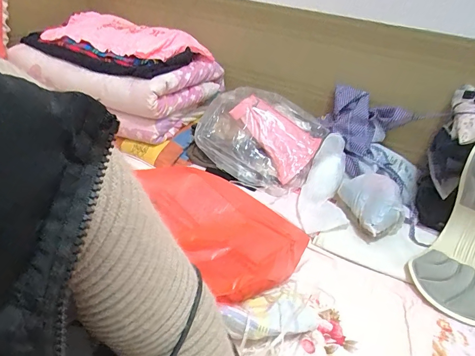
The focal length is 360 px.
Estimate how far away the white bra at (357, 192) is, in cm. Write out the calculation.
Opposite edges: (296, 207), (404, 207)
Physical size ≈ 31.5 cm
Size in the image = 404 − 296 = 108 px
Depth = focal length × physical size ÷ size in the image = 360 × 31.5 ÷ 108 = 105.0 cm
